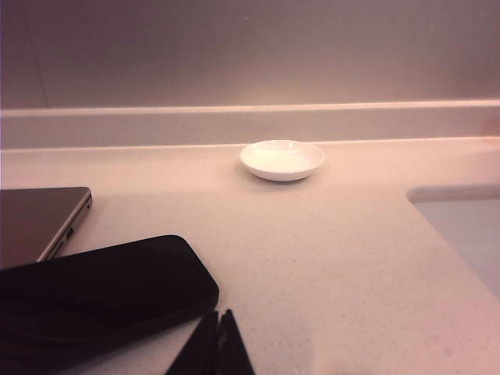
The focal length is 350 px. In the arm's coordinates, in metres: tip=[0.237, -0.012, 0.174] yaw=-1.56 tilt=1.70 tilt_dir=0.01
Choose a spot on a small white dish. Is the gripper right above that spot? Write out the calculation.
Small white dish: pixel (282, 159)
Going straight down, the gripper lands: below the image
Offset right in the image: about 0.038 m
Offset up in the image: about 0.358 m
Image right, in the arm's axes = (cos(yaw), sin(yaw)) = (cos(-1.56), sin(-1.56)) = (0.011, -1.000)
Image up, in the arm's axes = (-sin(yaw), cos(yaw)) = (1.000, 0.011)
Move = offset right * image right + offset up * image up = 0.038 * (0.011, -1.000) + 0.358 * (1.000, 0.011) = (0.358, -0.034) m
Goal = tip + move = (0.237, -0.012) + (0.358, -0.034) = (0.595, -0.046) m
Distance to move = sqrt(0.358^2 + (-0.034)^2) = 0.360 m
Lined up (within 0.02 m)? 0.360 >= 0.02, so no
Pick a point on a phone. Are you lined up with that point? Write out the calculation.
Phone: pixel (117, 289)
Going straight down, the gripper lands: below the image
Offset right in the image: about -0.085 m
Offset up in the image: about 0.115 m
Image right, in the arm's axes = (cos(yaw), sin(yaw)) = (cos(-1.56), sin(-1.56)) = (0.011, -1.000)
Image up, in the arm's axes = (-sin(yaw), cos(yaw)) = (1.000, 0.011)
Move = offset right * image right + offset up * image up = -0.085 * (0.011, -1.000) + 0.115 * (1.000, 0.011) = (0.114, 0.086) m
Goal = tip + move = (0.237, -0.012) + (0.114, 0.086) = (0.351, 0.074) m
Distance to move = sqrt(0.114^2 + 0.086^2) = 0.143 m
Lined up (within 0.02 m)? 0.143 >= 0.02, so no
